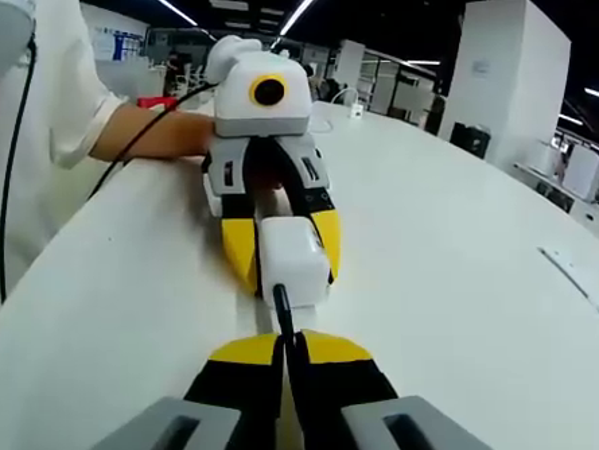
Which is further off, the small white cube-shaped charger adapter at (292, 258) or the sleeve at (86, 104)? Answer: The sleeve.
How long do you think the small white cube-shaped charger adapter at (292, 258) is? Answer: Approximately 5 cm.
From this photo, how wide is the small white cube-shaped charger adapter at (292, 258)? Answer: Approximately 4 cm.
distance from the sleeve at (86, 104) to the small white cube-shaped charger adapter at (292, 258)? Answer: Approximately 34 cm.
